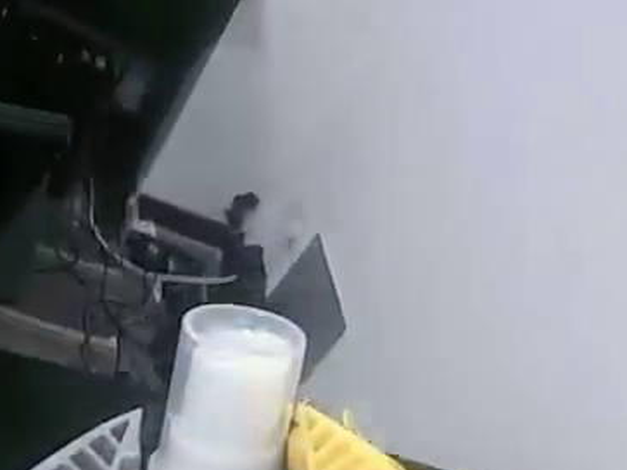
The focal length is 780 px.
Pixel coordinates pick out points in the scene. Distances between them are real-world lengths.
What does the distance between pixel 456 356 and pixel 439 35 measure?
0.709 metres

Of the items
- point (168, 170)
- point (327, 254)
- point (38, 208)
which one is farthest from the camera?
point (168, 170)

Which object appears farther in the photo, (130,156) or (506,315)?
(130,156)

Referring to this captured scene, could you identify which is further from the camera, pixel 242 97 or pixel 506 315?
pixel 242 97

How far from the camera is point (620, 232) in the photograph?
3.393 ft

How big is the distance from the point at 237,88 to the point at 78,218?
0.571 metres

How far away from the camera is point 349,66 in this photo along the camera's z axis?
77.90 inches

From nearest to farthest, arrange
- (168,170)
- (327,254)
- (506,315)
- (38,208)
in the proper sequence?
(38,208) → (506,315) → (327,254) → (168,170)

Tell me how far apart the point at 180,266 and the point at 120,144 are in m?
0.395

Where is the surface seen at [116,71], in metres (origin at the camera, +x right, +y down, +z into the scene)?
(-0.521, -0.432, 2.070)

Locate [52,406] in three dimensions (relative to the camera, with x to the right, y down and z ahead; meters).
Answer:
(-0.184, 0.121, 0.537)

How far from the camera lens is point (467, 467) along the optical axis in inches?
44.09

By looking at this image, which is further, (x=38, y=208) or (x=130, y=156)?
(x=130, y=156)

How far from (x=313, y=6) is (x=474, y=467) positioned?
1.244 m

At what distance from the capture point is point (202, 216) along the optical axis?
2.279 meters

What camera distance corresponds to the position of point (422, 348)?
1.309 meters

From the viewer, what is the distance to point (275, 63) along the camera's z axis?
2.034 metres

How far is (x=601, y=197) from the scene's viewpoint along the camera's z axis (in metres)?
1.083

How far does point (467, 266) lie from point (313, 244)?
593 millimetres

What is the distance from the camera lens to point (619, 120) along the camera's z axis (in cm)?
110.8

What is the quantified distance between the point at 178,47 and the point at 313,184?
0.511 metres

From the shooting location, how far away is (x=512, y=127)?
1.308 m

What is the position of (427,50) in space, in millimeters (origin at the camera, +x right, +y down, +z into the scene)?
(228, -371, 1650)
